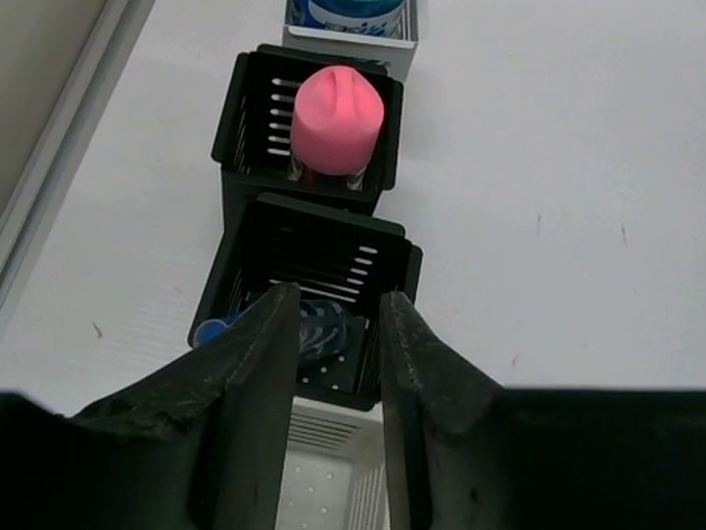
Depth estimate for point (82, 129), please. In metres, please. The depth is 0.408 m.
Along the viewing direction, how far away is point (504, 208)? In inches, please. Looks like 16.3 in.
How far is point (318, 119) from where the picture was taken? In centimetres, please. The camera is 26.5 cm from point (318, 119).
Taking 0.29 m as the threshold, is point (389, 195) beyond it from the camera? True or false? true
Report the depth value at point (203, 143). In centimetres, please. That's 39.9 cm.
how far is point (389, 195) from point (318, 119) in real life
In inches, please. Looks like 5.7 in.
